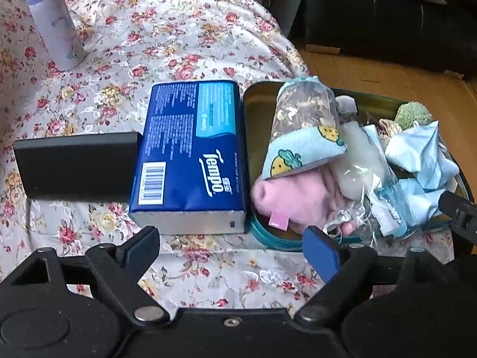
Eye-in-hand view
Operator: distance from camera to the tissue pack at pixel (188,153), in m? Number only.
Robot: 0.24
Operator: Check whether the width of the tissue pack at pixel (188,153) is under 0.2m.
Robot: yes
